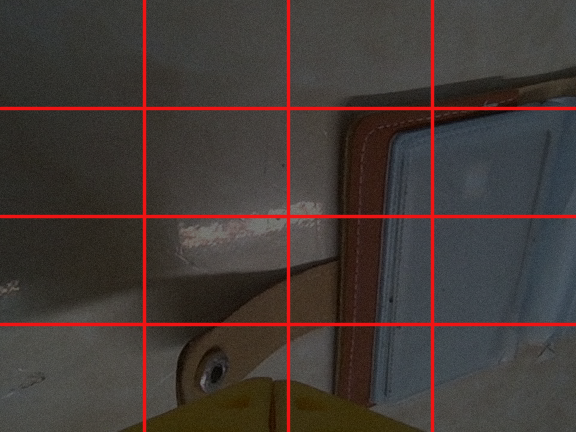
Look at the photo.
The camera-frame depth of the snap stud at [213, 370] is 110 millimeters.
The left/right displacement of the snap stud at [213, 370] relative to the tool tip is 14 millimeters to the left.
